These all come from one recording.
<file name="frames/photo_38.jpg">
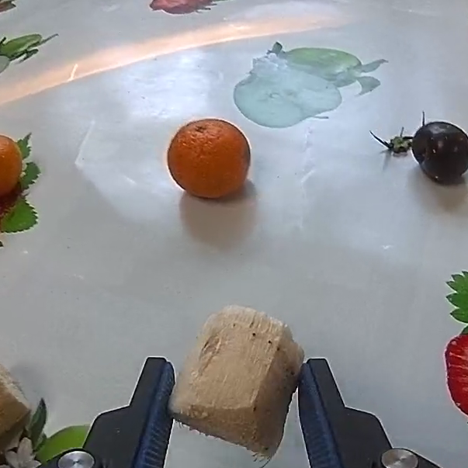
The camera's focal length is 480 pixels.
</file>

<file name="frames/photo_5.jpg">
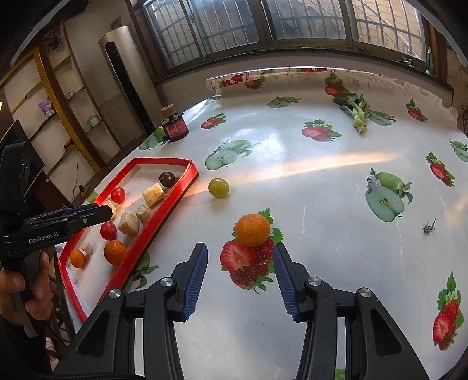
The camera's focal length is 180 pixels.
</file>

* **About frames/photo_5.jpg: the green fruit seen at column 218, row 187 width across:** 29 mm
